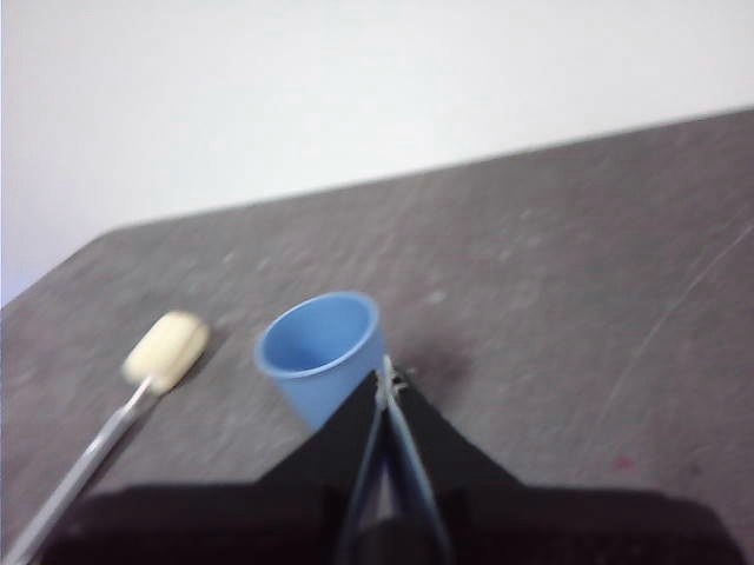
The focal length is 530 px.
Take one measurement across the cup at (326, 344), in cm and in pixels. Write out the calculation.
True size ~ 8.2 cm
Edges: (280, 390), (372, 300)
Apparent size = sqrt((372 - 280)**2 + (390 - 300)**2) = 129 px
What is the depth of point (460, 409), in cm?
39.6
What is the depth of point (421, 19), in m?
0.677
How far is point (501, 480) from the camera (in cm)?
8.2
